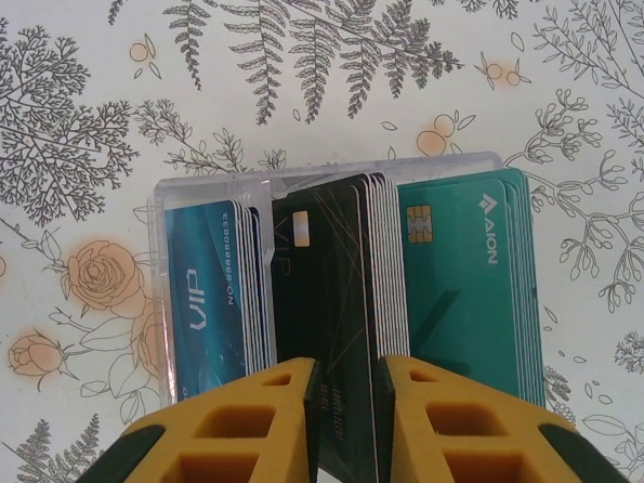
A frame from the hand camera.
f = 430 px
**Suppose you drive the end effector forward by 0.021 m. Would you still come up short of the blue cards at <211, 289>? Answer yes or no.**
Yes

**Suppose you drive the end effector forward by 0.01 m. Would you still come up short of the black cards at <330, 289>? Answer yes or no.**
Yes

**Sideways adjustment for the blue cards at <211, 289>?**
Probably 4.2 cm to the left.

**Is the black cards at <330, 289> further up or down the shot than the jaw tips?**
In the shot, the black cards at <330, 289> appears further up.

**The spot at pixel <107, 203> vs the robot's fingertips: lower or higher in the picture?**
In the picture, the spot at pixel <107, 203> appears higher than the robot's fingertips.

